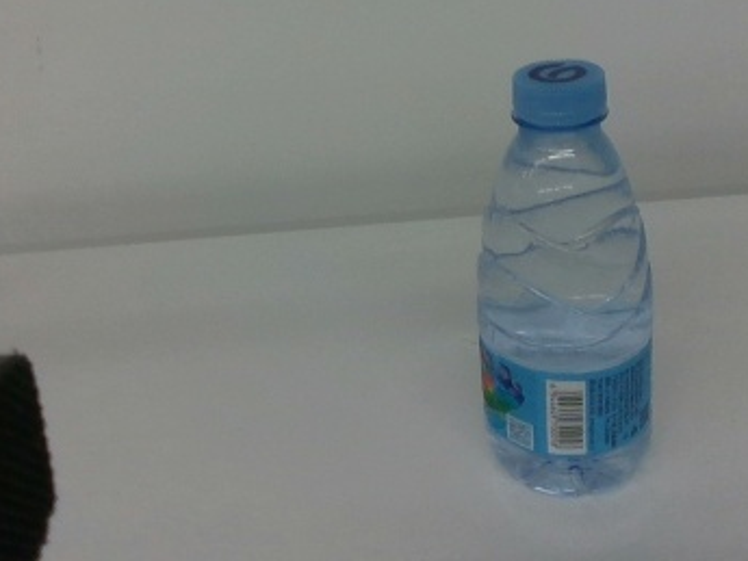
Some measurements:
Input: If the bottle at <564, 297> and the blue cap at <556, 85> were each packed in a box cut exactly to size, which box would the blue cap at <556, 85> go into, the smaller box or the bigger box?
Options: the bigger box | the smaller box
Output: the smaller box
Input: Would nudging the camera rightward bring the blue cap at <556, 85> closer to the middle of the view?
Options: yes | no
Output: yes
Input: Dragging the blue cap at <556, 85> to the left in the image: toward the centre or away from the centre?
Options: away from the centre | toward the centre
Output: toward the centre
